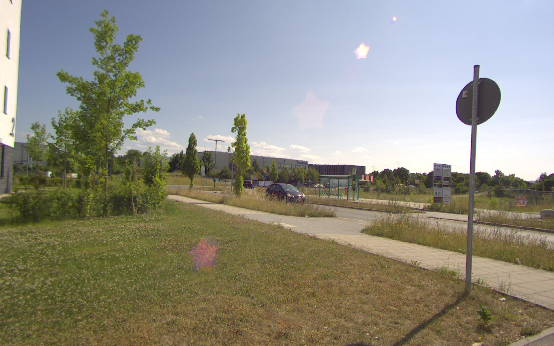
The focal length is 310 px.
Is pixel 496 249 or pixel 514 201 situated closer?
pixel 496 249

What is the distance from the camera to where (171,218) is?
30.9 ft

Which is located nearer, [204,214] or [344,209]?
[204,214]

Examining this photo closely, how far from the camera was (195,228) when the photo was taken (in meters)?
7.80

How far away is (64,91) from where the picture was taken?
34.4 ft

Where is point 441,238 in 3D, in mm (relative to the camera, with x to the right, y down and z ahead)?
(4428, 1703, 8553)

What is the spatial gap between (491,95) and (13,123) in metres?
26.8

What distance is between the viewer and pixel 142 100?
1119 cm

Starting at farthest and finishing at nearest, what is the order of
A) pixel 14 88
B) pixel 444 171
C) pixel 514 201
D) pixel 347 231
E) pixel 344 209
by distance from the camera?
pixel 514 201, pixel 444 171, pixel 14 88, pixel 344 209, pixel 347 231

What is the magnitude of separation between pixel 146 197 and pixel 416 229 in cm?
922

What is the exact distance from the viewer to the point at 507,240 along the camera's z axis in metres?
8.16

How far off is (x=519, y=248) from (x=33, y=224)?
479 inches

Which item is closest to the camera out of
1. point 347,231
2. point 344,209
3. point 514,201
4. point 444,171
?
point 347,231

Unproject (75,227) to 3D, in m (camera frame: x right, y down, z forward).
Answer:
(-4.71, 1.24, 7.24)

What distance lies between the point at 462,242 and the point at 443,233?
38.5 inches

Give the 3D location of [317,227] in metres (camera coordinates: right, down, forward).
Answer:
(1.32, 1.71, 10.21)

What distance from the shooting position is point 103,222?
8.46m

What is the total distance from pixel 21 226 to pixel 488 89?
31.4 feet

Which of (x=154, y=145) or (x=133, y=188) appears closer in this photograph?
(x=133, y=188)

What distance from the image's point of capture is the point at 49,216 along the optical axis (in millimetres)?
8649

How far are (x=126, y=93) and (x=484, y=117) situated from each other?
1011 cm

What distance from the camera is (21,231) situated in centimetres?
677

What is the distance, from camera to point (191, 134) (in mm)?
31538
